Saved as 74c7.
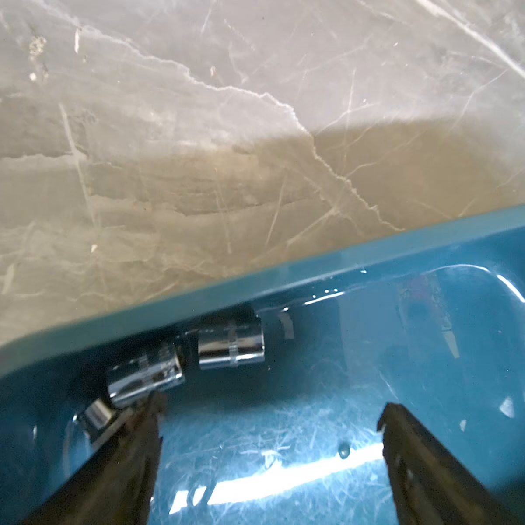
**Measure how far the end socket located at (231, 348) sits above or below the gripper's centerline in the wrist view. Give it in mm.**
7 up

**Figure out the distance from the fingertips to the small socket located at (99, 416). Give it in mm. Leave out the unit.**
60

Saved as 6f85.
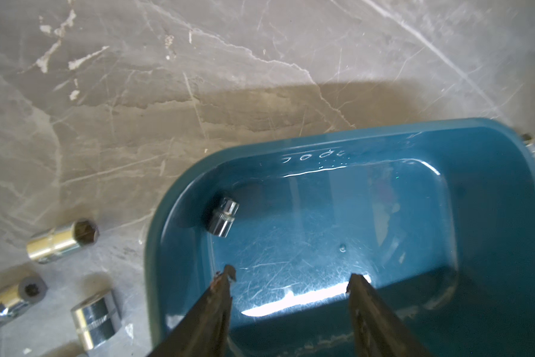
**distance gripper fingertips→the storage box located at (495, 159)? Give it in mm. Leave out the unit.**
168

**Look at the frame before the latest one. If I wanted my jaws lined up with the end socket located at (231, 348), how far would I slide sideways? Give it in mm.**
14 to the left

